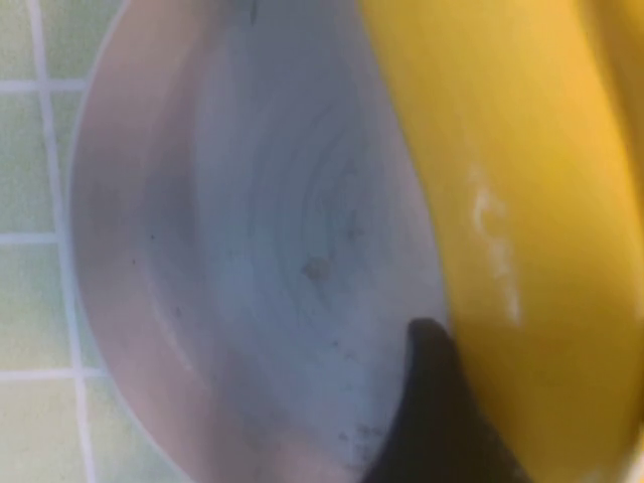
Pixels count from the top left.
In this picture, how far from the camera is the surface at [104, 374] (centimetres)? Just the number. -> 18.0
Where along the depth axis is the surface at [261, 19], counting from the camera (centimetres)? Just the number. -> 15.7
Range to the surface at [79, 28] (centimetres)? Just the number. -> 15.9
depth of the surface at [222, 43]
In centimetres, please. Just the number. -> 15.7
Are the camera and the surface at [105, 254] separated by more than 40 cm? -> no
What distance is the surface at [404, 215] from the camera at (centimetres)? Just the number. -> 16.9
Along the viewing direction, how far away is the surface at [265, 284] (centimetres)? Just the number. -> 17.2
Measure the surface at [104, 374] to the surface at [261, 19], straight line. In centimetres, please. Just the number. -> 10.9
